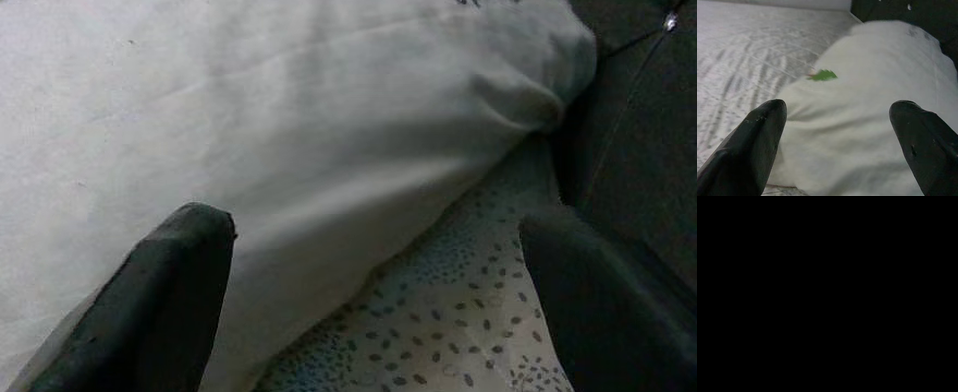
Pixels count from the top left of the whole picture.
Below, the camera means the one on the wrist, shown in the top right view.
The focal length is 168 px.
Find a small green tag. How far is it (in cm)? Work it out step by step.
Location: (824, 75)
Opposite edges: (809, 75), (835, 74)
Size in pixels = sqrt((835 - 809)**2 + (75 - 74)**2) = 26 px
Physical size ~ 4.5 cm
Distance from the camera = focal length * physical size / size in pixels = 168 * 4.5 / 26 = 29.1 cm
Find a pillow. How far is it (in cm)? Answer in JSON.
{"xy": [868, 123], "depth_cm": 20.9}
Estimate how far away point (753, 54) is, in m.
0.581
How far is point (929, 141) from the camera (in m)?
0.065
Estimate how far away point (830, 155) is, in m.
0.215
